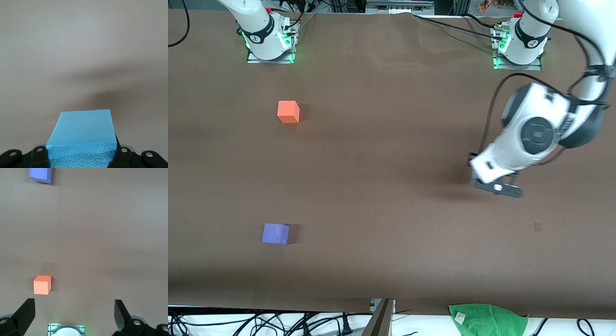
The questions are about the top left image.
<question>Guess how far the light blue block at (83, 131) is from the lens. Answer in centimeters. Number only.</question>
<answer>13.1</answer>
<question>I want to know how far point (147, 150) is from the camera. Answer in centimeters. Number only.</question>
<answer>33.9</answer>
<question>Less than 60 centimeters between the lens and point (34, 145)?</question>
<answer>Yes</answer>
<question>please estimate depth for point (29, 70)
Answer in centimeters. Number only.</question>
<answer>30.6</answer>
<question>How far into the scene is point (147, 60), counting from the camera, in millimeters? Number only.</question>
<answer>286</answer>
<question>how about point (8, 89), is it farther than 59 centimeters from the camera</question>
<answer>No</answer>
